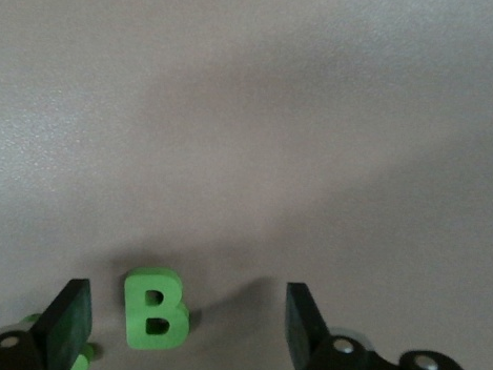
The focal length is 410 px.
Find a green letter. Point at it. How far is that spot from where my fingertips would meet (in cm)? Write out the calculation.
Where the fingertips would meet: at (187, 307), depth ≈ 16.4 cm
Green letter: at (158, 314), depth ≈ 15.9 cm
Forward = object depth - fingertip depth = 15.9 - 16.4 = -0.5 cm
Right of the fingertips ≈ -1.1 cm
Down from the fingertips ≈ 0.1 cm
Total distance = √(forward² + right² + down²) = √((-0.5)² + (-1.1)² + 0.1²) = 1.2 cm
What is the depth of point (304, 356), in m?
0.121
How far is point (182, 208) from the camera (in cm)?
16.3
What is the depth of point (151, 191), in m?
0.163
